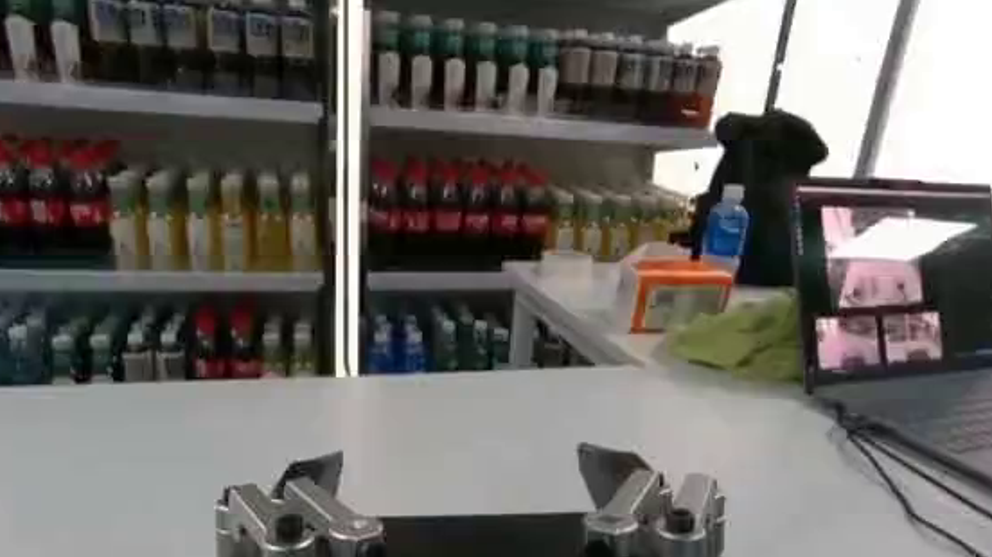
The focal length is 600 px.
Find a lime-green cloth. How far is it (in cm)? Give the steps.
Pixel: (744, 340)
Endpoints: (735, 306), (735, 374)
Span in the image = 374 − 306 = 68 px
Actual span ≈ 8.5 cm
Distance = focal length × actual span ÷ span in the image = 600 × 8.5 ÷ 68 = 75.0 cm
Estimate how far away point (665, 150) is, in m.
1.720
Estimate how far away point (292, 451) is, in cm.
47.9
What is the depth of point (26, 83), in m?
1.102
